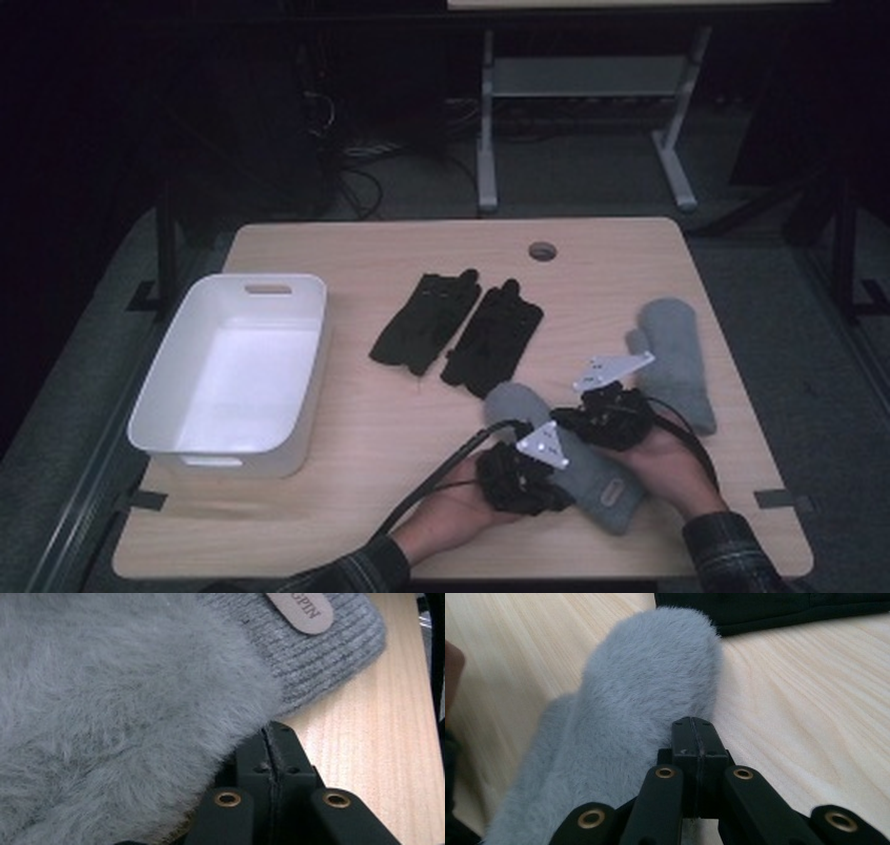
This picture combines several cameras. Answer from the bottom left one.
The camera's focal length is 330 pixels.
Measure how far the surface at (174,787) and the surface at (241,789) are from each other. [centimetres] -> Approximately 1.9 centimetres.
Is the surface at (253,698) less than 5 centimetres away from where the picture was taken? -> No.
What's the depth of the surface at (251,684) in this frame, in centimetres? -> Approximately 9.9 centimetres.
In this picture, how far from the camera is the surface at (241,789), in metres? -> Approximately 0.073 metres.
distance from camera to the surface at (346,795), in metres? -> Approximately 0.072 metres.
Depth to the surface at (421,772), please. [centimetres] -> Approximately 12.7 centimetres.
